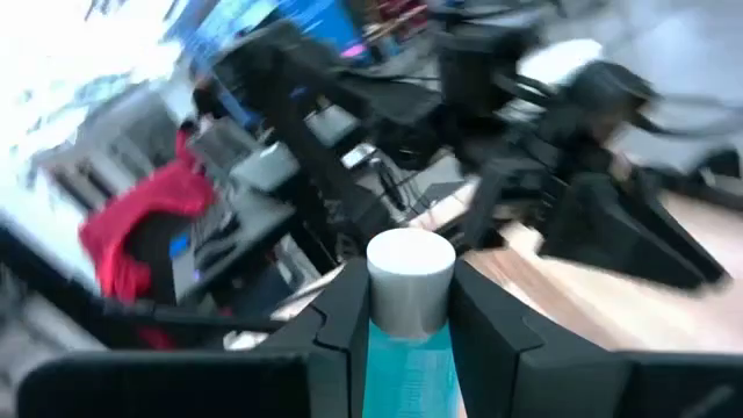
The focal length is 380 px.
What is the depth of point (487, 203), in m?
0.208
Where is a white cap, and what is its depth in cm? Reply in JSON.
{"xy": [411, 256], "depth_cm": 9.3}
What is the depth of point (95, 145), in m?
3.937
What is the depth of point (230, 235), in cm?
105.5
